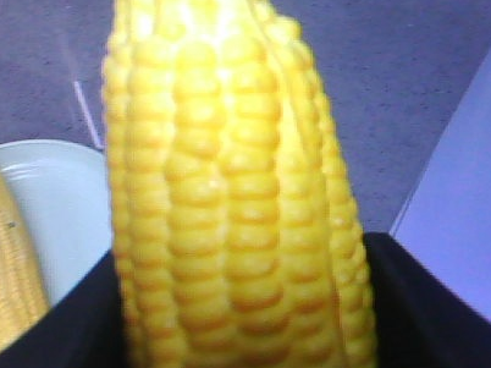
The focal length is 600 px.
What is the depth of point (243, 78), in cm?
8.9
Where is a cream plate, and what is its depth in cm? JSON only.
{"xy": [56, 179], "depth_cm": 48.8}
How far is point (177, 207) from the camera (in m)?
0.086
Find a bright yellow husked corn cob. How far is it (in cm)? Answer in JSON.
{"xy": [241, 258], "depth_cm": 8.3}
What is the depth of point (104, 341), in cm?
8.5
